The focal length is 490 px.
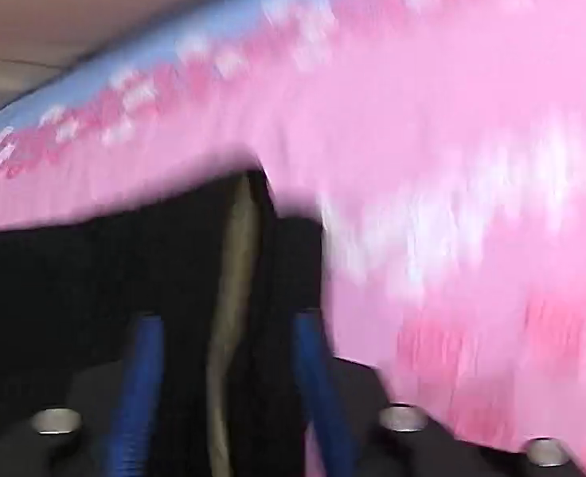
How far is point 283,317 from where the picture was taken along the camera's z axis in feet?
0.76

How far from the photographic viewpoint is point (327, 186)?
0.950 feet

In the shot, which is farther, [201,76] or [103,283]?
[201,76]

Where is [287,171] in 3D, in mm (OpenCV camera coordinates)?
(-3, -43, 310)

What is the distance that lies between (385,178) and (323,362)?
19.3 centimetres

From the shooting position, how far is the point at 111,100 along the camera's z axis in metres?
0.47

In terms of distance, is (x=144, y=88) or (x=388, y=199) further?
(x=144, y=88)

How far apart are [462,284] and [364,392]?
0.14 meters

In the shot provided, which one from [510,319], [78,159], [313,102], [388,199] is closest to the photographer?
[510,319]

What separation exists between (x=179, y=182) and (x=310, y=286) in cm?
15.0

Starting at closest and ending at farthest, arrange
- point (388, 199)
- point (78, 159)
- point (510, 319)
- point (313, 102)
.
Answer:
point (510, 319), point (388, 199), point (313, 102), point (78, 159)

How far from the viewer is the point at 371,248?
0.828 feet

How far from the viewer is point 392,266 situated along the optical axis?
24.2 centimetres

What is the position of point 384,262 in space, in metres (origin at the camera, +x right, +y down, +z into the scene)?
(0.046, 0.012, 0.245)

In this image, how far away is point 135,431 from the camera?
0.262 feet

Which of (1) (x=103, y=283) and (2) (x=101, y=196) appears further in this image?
(2) (x=101, y=196)

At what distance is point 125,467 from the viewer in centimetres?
7.1

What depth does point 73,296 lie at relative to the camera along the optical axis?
0.909 ft

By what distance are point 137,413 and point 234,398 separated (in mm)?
126

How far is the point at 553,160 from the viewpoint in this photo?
242 millimetres

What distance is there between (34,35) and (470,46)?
1.567ft

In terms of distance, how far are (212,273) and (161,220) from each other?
0.213ft

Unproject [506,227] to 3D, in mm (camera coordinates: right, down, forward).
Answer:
(108, -4, 230)
